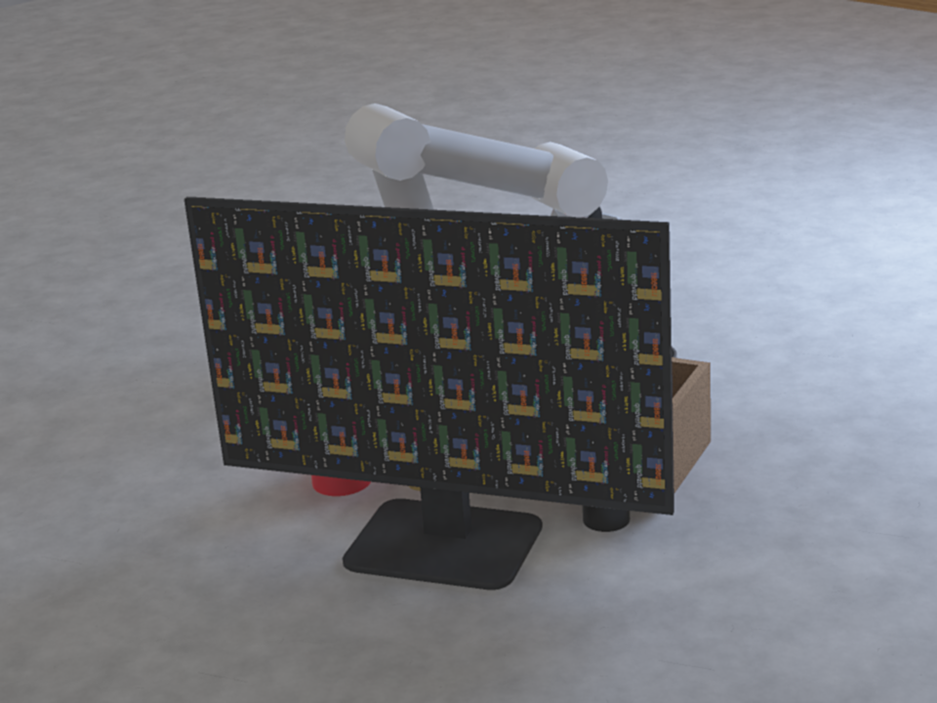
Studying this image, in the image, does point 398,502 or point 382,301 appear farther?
point 398,502

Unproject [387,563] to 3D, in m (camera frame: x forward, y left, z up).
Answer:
(1.980, 0.099, -0.258)

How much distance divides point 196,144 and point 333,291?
72.11 inches

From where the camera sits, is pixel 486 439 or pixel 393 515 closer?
pixel 486 439

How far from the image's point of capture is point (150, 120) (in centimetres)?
384.6

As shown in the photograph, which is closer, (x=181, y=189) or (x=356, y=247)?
(x=356, y=247)

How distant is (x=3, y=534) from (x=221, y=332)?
42.3cm

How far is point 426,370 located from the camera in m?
1.92

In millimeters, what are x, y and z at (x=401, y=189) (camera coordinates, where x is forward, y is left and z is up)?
(2369, 97, 235)

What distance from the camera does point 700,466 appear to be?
2.17 meters

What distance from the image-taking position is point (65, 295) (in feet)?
9.43

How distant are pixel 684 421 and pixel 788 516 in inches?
7.10

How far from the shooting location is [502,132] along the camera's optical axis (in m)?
3.57

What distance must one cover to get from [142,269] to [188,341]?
36.1 cm

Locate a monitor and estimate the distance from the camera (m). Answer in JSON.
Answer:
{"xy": [441, 367], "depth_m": 1.914}

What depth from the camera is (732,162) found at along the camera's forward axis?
328.2cm

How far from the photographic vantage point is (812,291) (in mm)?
2667

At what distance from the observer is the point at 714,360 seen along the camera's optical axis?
245.5 cm
